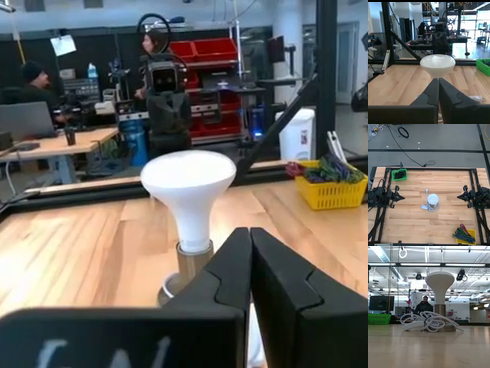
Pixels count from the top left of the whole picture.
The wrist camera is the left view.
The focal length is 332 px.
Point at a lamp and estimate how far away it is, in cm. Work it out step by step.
Position in the image: (188, 195)
Edge pixels: (141, 180), (212, 206)
Size in the image = sqrt((212 - 141)^2 + (206 - 180)^2) = 76 px
Real size: about 7.1 cm
Depth = focal length * real size / size in the image = 332 * 7.1 / 76 = 31.0 cm
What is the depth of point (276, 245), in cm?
8.9
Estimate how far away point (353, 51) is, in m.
4.49
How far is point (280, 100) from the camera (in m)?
4.21
